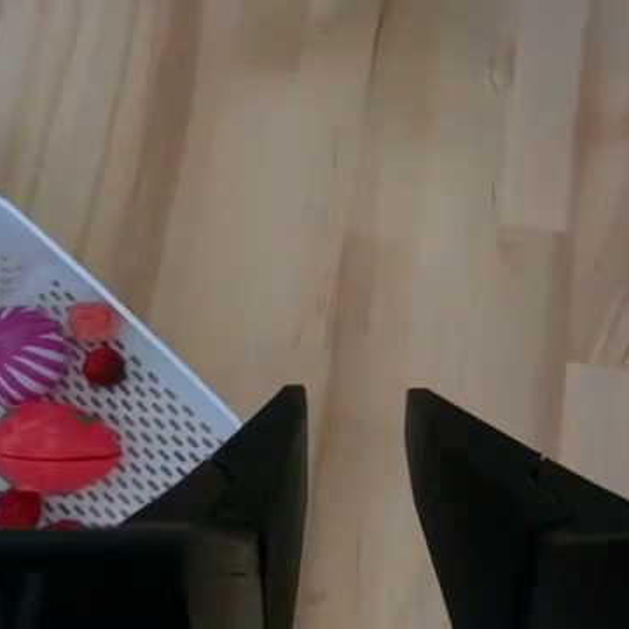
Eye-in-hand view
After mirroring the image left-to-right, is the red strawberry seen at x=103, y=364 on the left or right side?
Right
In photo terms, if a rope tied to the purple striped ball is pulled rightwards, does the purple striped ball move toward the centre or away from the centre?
Toward the centre
